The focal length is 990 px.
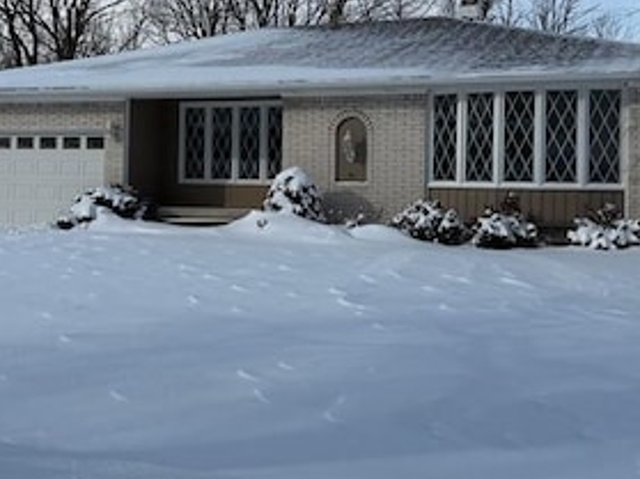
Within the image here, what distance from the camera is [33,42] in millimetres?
34673

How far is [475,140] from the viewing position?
16332 millimetres

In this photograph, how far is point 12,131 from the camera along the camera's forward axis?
18608mm

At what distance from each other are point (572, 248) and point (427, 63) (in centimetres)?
421

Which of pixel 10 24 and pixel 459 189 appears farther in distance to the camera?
pixel 10 24

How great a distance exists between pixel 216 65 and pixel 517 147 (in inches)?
238

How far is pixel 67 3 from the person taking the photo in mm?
33406

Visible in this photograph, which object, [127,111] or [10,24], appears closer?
[127,111]

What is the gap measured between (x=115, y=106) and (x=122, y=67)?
2.03 m

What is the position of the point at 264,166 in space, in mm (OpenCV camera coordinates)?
(-1028, -1363, 18234)

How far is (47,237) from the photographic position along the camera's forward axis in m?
14.8

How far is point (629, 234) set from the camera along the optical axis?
1480cm

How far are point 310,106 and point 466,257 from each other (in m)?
4.86

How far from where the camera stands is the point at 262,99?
1812cm

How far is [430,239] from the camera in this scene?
50.9ft

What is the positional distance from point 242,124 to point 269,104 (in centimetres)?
70

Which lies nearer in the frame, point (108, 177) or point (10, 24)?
point (108, 177)

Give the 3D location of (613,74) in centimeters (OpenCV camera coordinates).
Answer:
(440, -250, 1509)

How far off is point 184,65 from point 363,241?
6243mm

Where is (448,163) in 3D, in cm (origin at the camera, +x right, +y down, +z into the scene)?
(210, -126, 1647)

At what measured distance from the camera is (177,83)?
17.3 meters
